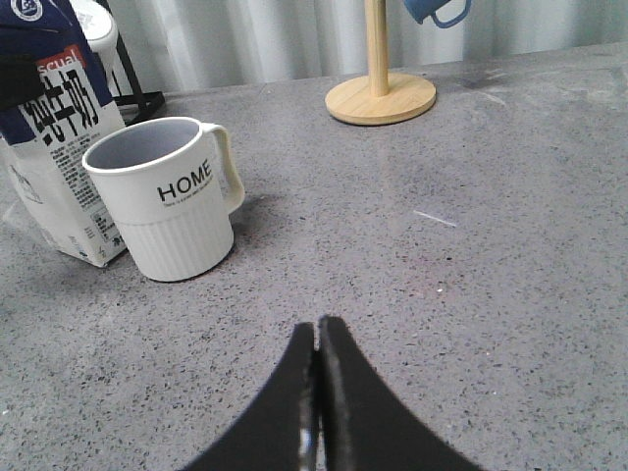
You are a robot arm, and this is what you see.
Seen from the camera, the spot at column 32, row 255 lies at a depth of 41.6 cm.
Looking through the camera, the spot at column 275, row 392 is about 8.1 cm away.
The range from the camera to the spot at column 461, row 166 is 42.7 cm.
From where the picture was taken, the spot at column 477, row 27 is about 67.0 cm away.
